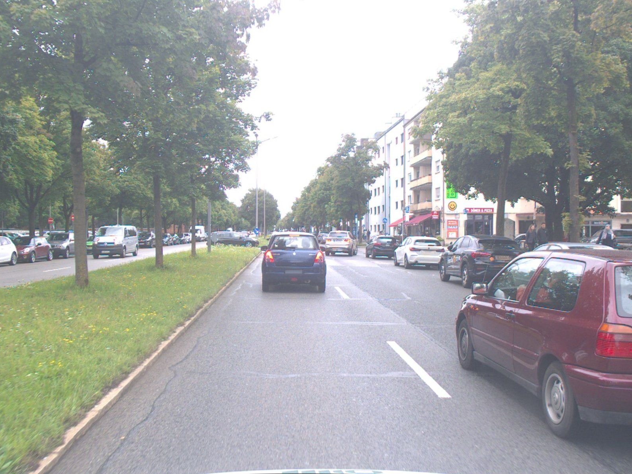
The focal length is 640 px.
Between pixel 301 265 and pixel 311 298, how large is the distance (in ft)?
3.22

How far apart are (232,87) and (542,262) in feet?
52.2

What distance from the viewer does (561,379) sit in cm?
503

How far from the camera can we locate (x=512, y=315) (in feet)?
19.8

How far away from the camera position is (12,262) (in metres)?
31.8

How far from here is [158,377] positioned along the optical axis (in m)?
6.62

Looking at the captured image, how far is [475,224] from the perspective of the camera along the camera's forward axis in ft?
216

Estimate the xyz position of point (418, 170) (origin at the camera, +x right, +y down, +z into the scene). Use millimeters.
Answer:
(12661, -7918, 79643)

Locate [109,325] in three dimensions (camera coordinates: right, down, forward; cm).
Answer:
(-278, 113, 852)

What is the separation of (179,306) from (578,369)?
7525mm

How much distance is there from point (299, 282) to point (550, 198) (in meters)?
25.0

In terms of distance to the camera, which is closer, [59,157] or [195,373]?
[195,373]

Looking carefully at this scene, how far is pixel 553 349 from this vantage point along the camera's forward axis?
16.6 feet

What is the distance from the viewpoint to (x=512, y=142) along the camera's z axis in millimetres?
26173

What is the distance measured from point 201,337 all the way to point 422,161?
65.8m

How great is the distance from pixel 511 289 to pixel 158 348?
4.11 m

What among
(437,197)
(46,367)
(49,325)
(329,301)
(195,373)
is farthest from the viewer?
(437,197)

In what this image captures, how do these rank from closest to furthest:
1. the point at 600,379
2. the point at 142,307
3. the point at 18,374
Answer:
1. the point at 600,379
2. the point at 18,374
3. the point at 142,307

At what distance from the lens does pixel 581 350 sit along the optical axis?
15.3 feet

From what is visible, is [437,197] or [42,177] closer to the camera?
[42,177]

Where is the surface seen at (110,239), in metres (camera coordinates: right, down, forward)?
(-12.73, 0.15, 39.18)

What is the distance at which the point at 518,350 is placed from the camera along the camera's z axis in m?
5.90
